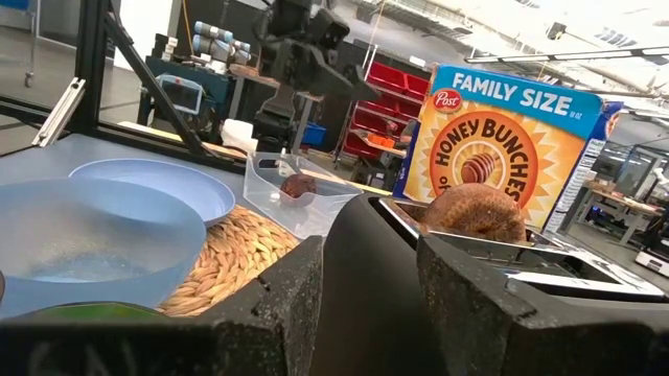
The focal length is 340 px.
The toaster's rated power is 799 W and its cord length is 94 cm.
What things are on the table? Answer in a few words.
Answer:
Cereal box, toaster, bread, clear bin, plate, bowls, woven mat
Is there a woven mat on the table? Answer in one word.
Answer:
Yes
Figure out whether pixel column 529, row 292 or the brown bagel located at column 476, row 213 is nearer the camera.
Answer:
pixel column 529, row 292
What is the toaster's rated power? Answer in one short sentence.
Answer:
The toaster's rated power is 799 W.
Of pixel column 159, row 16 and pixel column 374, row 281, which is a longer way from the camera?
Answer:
pixel column 159, row 16
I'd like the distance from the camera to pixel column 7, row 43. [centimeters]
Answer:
378.4
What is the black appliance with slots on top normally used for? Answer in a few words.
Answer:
Toasting bread
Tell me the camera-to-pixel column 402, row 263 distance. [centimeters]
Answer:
15.7
